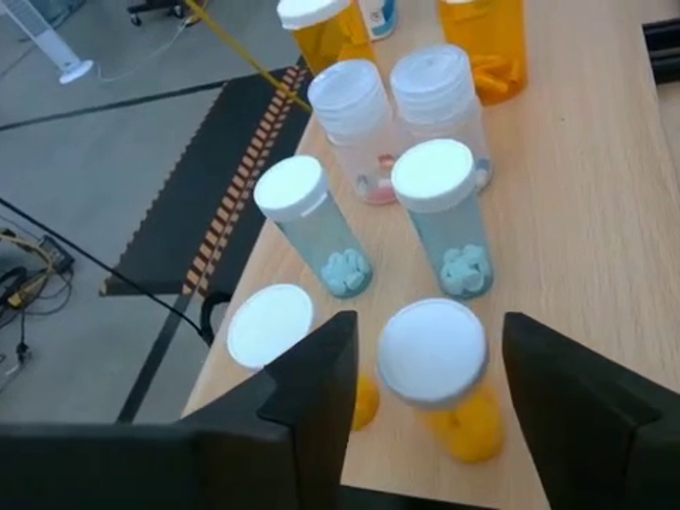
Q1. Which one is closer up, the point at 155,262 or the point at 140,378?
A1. the point at 140,378

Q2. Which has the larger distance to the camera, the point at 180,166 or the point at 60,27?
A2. the point at 60,27

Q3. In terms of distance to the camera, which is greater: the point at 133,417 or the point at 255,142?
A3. the point at 255,142

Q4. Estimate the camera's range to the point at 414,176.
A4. 0.14 m

